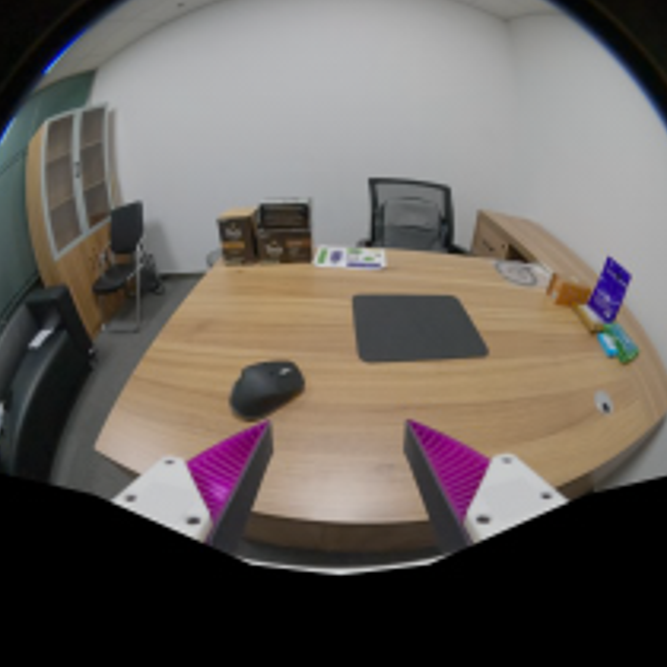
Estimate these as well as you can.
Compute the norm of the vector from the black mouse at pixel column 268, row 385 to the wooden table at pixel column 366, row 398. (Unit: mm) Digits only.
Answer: 146
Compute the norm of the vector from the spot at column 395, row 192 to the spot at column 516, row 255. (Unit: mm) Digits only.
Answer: 678
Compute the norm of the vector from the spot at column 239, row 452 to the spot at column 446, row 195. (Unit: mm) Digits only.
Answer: 1424
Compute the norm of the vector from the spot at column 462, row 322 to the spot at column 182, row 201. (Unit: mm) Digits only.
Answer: 2153
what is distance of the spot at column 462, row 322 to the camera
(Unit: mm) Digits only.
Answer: 545
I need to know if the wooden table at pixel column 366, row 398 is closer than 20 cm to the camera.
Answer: Nope
